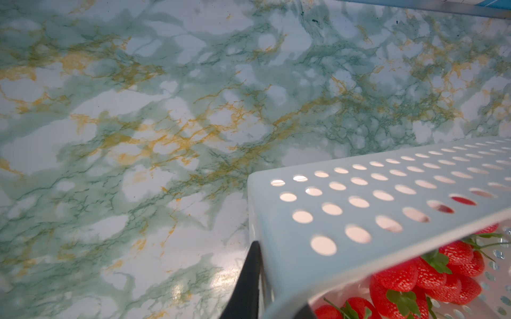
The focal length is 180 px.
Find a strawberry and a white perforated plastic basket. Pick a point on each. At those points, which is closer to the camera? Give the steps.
Strawberry: at (471, 288), depth ~ 20.5 cm
White perforated plastic basket: at (400, 212), depth ~ 7.8 cm
Compare the depths: 7.8 < 20.5
Answer: white perforated plastic basket
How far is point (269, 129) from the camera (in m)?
0.27
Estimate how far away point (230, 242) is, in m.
0.26
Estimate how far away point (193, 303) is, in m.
0.24
